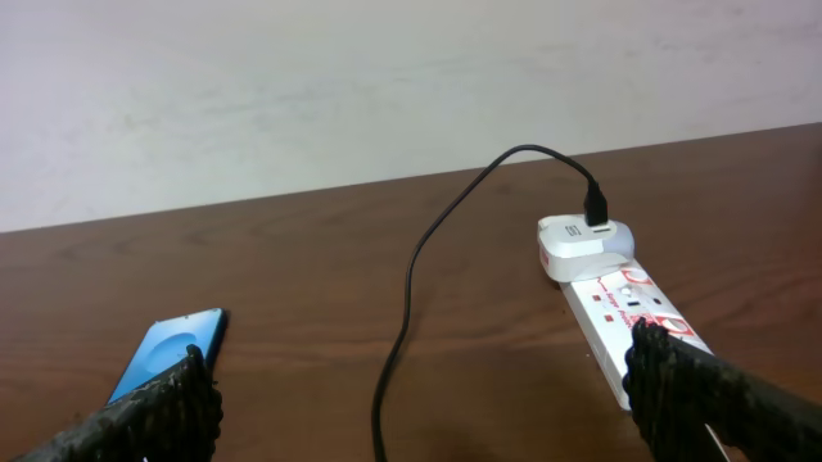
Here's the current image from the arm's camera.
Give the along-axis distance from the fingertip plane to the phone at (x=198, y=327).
236 millimeters or so.
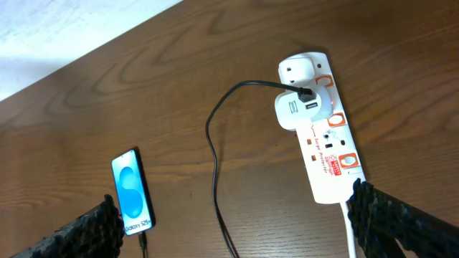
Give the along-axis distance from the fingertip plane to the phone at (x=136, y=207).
270 millimeters or so.
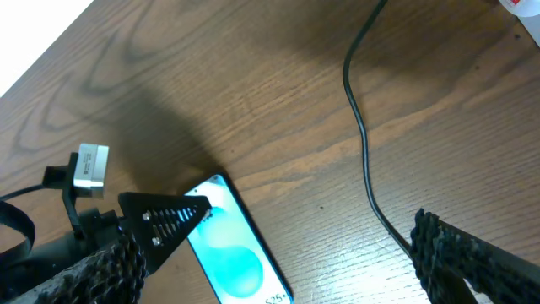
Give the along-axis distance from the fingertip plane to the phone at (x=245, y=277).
137 millimeters or so.
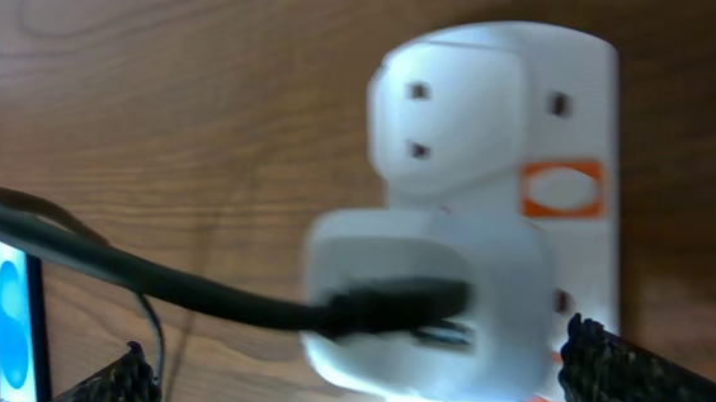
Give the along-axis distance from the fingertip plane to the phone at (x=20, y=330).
183 millimeters or so.
